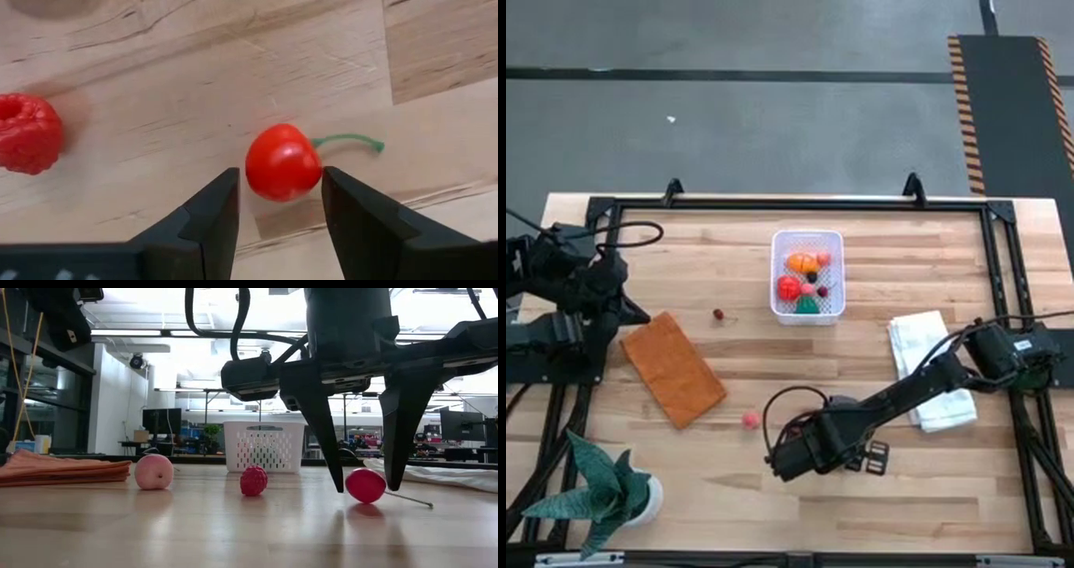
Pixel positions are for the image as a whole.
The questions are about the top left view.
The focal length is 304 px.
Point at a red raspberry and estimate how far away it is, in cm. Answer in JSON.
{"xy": [14, 134], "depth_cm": 8.6}
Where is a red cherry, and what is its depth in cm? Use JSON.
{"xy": [282, 161], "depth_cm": 10.3}
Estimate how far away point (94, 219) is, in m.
0.119
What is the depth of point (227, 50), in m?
0.102
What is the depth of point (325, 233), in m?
0.132
